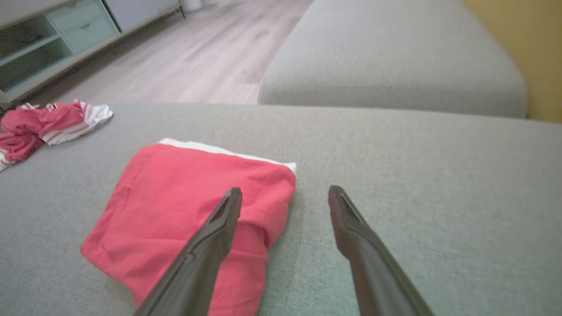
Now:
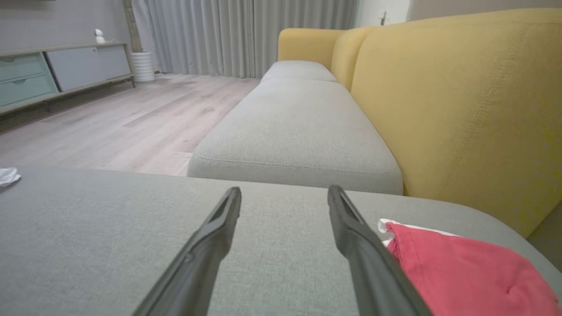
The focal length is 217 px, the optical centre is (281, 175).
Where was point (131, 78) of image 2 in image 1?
[180, 8]
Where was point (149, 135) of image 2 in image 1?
[208, 68]
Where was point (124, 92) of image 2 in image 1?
[176, 25]
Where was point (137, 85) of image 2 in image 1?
[187, 15]
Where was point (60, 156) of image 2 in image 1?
[136, 96]
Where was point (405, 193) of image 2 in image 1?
[526, 120]
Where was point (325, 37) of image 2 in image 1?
out of view
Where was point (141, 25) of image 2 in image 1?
out of view
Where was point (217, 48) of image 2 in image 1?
out of view
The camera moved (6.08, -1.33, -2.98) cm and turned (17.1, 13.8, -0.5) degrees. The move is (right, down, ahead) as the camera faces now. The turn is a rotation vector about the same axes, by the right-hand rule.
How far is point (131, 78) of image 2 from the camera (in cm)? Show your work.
Match in image 1: (180, 8)
Lens distortion: small
Corrected for the turn = (180, 8) rotated by (-17.1, -13.8, 0.5) degrees = (134, 78)
Disparity in x = 134 − 131 = 3 px, too small to triangulate
Depth by eye ≈ 255.3 cm
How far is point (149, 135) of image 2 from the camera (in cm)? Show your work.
Match in image 1: (208, 68)
Lens distortion: small
Corrected for the turn = (208, 68) rotated by (-17.1, -13.8, 0.5) degrees = (155, 132)
Disparity in x = 155 − 149 = 6 px, too small to triangulate
Depth by eye ≈ 144.9 cm
